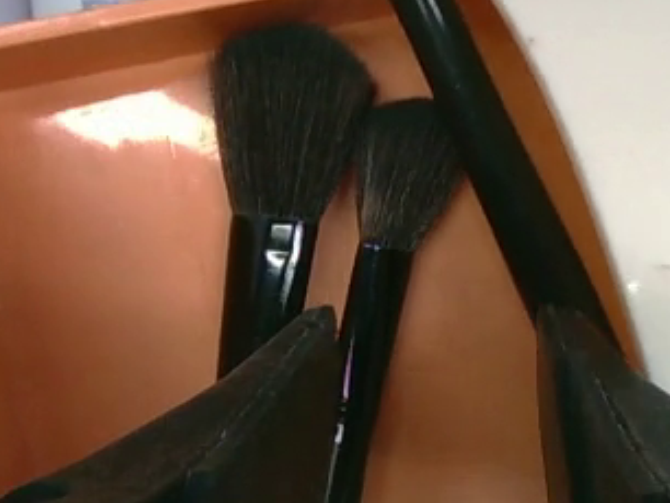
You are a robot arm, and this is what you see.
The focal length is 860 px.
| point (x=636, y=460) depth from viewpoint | 8.0 cm |
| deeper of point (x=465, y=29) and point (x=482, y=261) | point (x=482, y=261) |
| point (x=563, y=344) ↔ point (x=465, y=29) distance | 6.1 cm |
